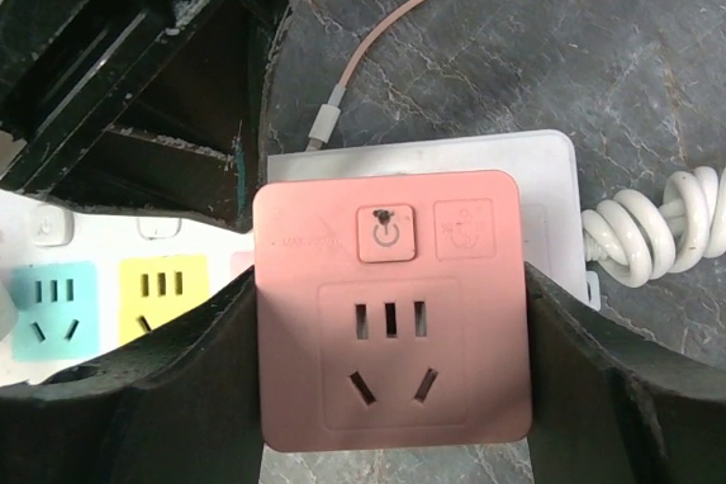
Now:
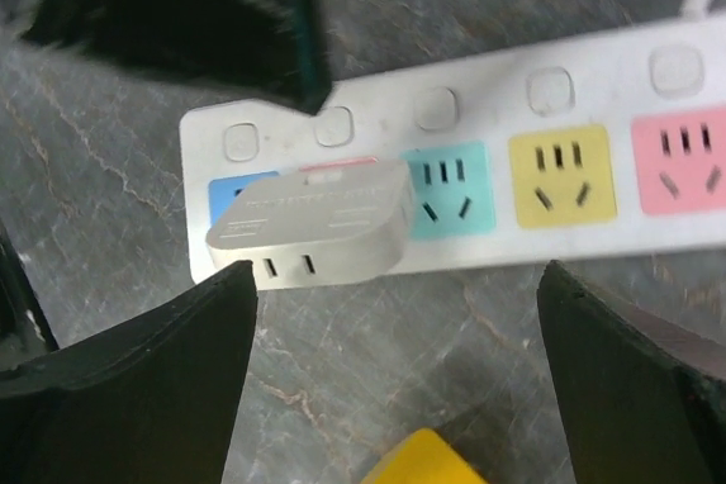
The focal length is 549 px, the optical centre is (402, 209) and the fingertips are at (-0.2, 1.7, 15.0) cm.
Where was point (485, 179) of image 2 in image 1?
[94, 301]
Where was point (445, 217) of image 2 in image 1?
[51, 338]
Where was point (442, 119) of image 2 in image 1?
[58, 235]
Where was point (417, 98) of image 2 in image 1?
[34, 211]
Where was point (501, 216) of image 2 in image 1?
[104, 340]
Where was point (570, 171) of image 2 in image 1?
[171, 300]
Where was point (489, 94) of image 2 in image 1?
[102, 215]
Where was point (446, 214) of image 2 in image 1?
[53, 335]
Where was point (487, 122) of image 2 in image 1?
[99, 242]
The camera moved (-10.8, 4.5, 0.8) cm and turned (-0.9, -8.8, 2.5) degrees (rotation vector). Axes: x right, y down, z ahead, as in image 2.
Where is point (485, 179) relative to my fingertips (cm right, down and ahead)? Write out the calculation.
In image 1: (94, 301)
Lens distortion: small
With the camera's turn undone = (94, 301) rotated by (0.9, 8.8, -2.5) degrees = (201, 297)
Disparity in x = 201 - 485 = -284 px
Pixels from centre = 201 - 402 = -201 px
Depth = (focal length * move right - pixels from centre * move ahead) / disparity = (549 * (-10.8) - (-201) * 0.8) / (-284) = (-5929.2 - (-160.8)) / (-284) = -5768.4 / (-284) = 20.3 cm
Right of the camera = (x - centre x) * depth / focal length = (485 - 402) * 20.3 / 549 = 3.1 cm
Down from the camera = (y - centre y) * depth / focal length = (179 - 209) * 20.3 / 549 = -1.1 cm
From the fingertips = (right, down, depth) - fingertips = (3.1, -1.1, 20.3) - (-0.2, 1.7, 15.0) = (3.3, -2.8, 5.3) cm
Would closing now pinch that exact spot? no
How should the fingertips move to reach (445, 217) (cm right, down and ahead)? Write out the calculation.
In image 1: (51, 338)
Lens distortion: small
With the camera's turn undone = (51, 338) rotated by (0.9, 8.8, -2.5) degrees = (166, 331)
Disparity in x = 166 - 445 = -279 px
Pixels from centre = 166 - 402 = -236 px
Depth = (focal length * move right - pixels from centre * move ahead) / disparity = (549 * (-10.8) - (-236) * 0.8) / (-279) = (-5929.2 - (-188.8)) / (-279) = -5740.4 / (-279) = 20.6 cm
Right of the camera = (x - centre x) * depth / focal length = (445 - 402) * 20.6 / 549 = 1.6 cm
Down from the camera = (y - centre y) * depth / focal length = (217 - 209) * 20.6 / 549 = 0.3 cm
From the fingertips = (right, down, depth) - fingertips = (1.6, 0.3, 20.6) - (-0.2, 1.7, 15.0) = (1.8, -1.4, 5.6) cm
Would closing now pinch that exact spot? no
